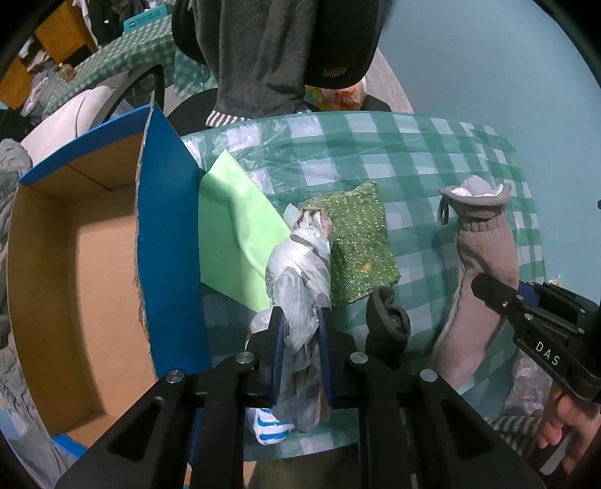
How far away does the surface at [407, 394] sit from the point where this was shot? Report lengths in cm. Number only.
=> 6.2
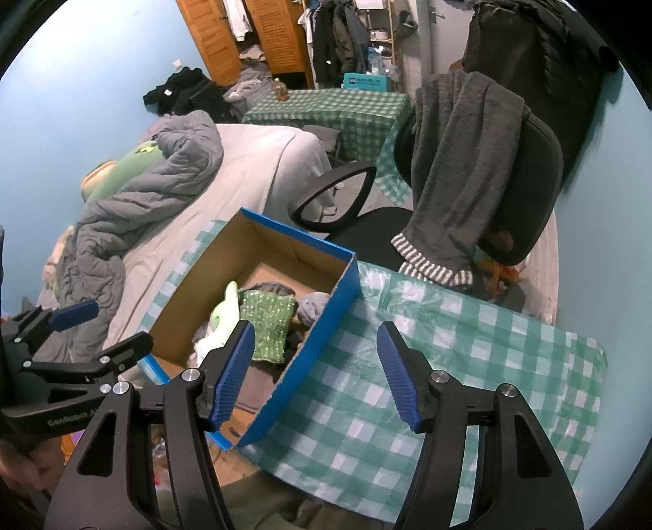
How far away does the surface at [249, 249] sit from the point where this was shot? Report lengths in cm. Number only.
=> 47.9
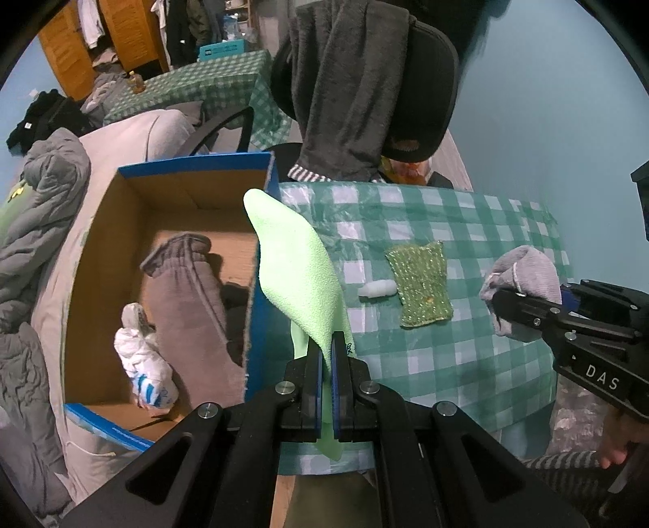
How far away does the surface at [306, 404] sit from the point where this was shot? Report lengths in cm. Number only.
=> 7.4
